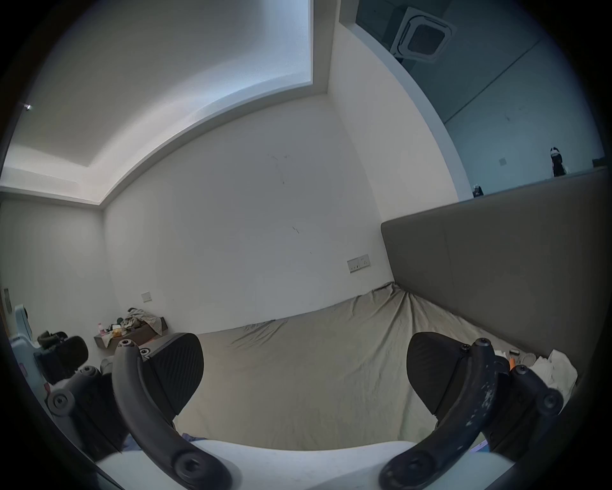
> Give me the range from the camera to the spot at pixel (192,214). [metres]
1.414
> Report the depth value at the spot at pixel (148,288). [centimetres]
144.2
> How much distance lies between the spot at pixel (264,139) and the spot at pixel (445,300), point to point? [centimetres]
173.5
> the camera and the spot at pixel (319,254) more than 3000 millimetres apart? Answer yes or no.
no
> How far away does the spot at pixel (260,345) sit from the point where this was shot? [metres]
1.013
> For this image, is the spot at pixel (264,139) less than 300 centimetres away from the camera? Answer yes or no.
yes
